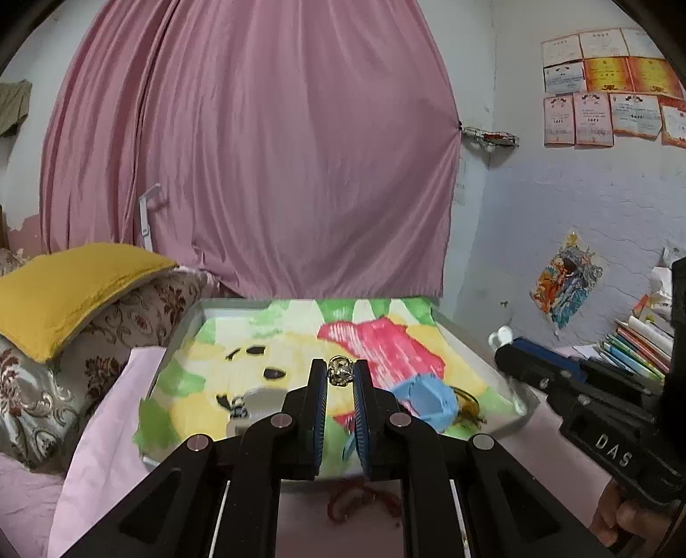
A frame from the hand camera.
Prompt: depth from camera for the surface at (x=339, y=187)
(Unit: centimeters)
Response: The surface at (x=339, y=187) sits about 117.9 centimeters away.

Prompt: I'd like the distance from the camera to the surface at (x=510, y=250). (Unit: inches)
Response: Approximately 46.2 inches.

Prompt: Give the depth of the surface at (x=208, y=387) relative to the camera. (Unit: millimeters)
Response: 214 millimeters.

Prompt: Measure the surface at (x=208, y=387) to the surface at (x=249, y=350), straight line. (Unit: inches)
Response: My estimate is 3.0 inches.

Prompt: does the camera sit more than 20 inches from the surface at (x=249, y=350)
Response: no

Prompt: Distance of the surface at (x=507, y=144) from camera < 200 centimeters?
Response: yes

